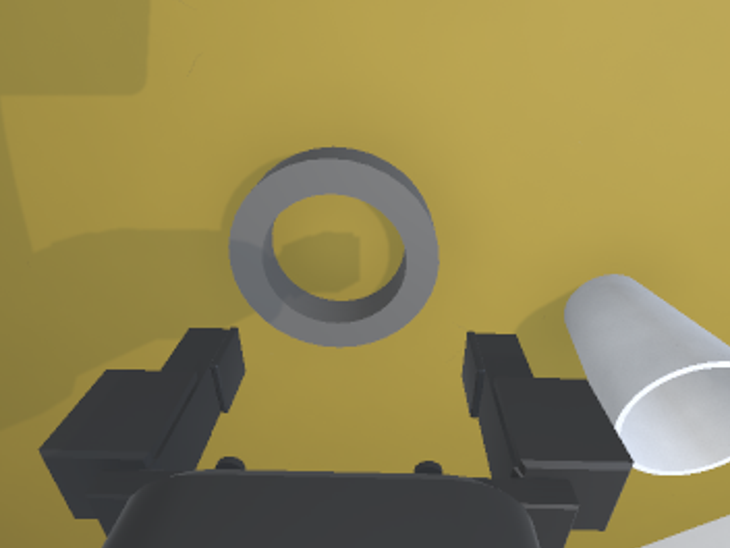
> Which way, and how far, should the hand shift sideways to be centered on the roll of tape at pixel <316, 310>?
Close to 1.3 in left.
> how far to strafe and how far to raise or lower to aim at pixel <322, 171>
That's 0.8 in left and 0.9 in up.
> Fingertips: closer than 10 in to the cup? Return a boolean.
true
